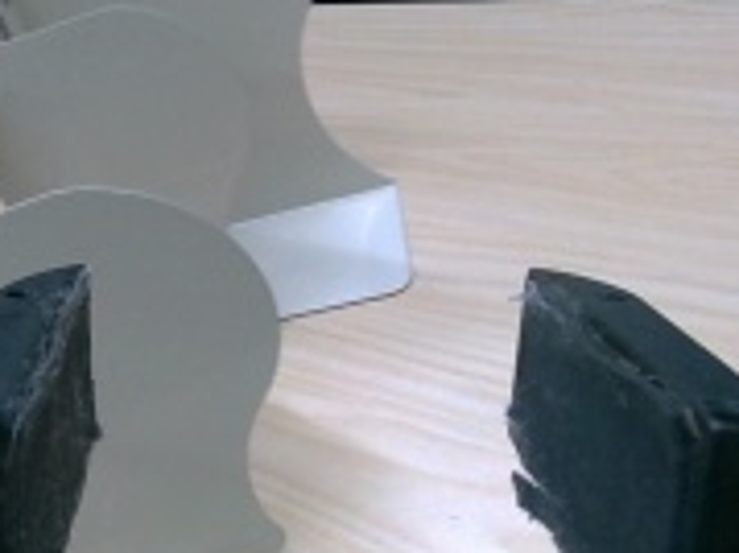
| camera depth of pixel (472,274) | 0.380 m |
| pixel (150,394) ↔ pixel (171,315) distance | 0.025 m |
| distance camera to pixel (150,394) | 0.241 m |
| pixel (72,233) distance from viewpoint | 0.218 m |
